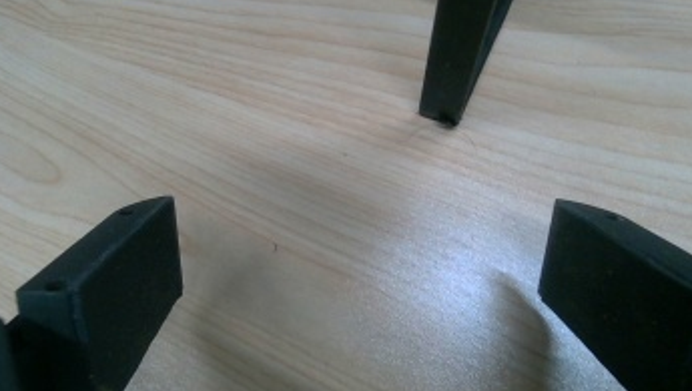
Tell me how far it is between pixel column 301, row 231 and pixel column 117, row 165. In centimetres, please.
3.2 cm
How far back from the lens is pixel column 682, row 5, in centimetres?
8.7 cm
What's the z-distance of pixel column 518, row 159 from the camera, in centimetres?
6.8 cm
Estimate how far from the lens pixel column 622, row 161 is. In centimetres, please.
6.8 cm
Distance between pixel column 662, row 141 and pixel column 622, row 161 please
In centimetres, please.
0.8 cm
Work out how far pixel column 662, row 141 is from the camera's viewpoint. In centimetres, please.
7.0 cm
From pixel column 518, row 159, how far is pixel column 624, row 83, in centimetres?
2.7 cm
